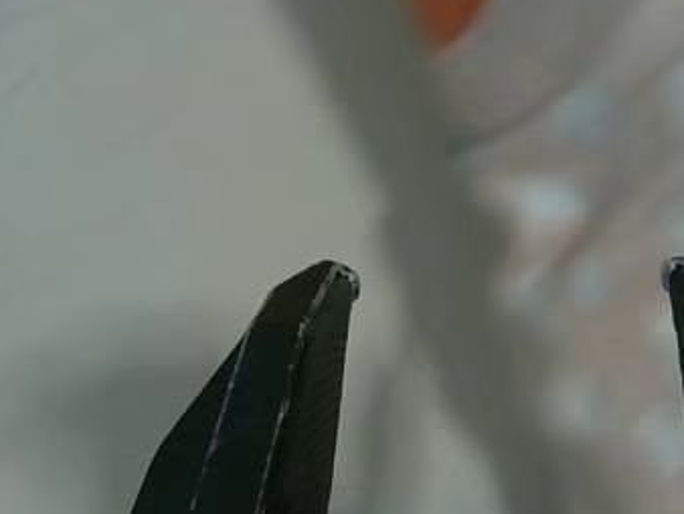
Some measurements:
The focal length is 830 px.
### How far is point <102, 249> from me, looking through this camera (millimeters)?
276 mm

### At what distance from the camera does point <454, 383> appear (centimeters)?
24.0 cm

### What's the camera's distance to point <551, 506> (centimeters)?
22.8 cm

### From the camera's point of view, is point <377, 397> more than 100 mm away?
yes

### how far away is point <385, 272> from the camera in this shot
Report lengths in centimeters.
25.1 cm

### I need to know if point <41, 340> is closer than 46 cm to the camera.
yes

